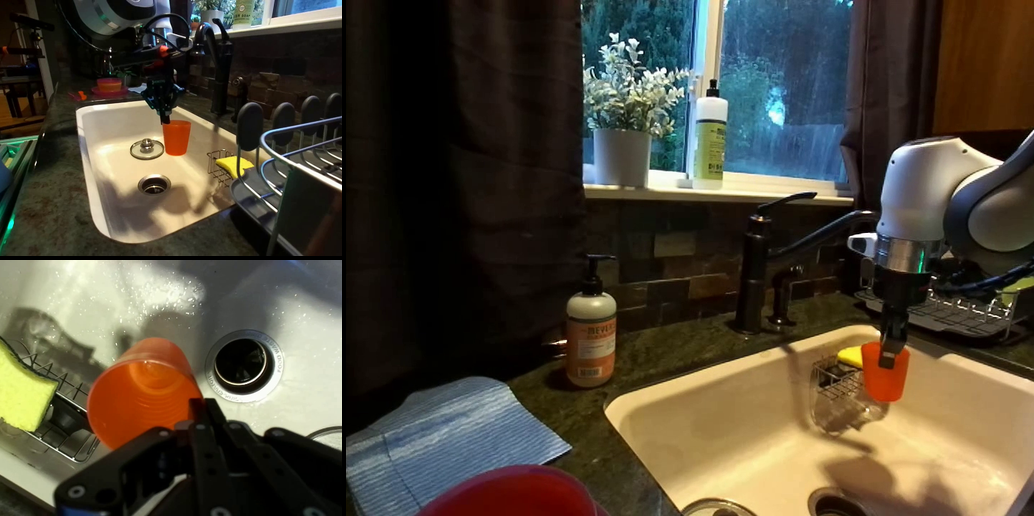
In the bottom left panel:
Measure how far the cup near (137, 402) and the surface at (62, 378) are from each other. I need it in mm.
~243mm

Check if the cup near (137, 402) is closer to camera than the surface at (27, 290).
Yes.

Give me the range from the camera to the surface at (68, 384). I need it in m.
0.412m from the camera.

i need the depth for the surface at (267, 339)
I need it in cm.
Its depth is about 38.9cm.

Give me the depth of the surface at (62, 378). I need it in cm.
Roughly 41.1cm from the viewpoint.

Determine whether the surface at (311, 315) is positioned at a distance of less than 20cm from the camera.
No.

